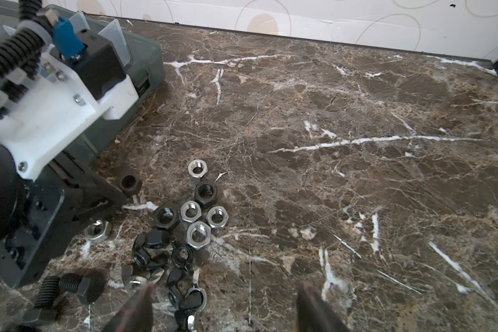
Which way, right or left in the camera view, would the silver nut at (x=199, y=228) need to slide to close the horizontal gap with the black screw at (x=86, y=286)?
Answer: left
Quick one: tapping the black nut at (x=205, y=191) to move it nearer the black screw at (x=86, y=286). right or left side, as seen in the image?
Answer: right
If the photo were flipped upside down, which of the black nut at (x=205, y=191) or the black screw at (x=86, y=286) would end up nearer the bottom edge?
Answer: the black nut
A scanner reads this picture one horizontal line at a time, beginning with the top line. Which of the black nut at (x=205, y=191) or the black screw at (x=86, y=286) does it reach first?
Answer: the black nut
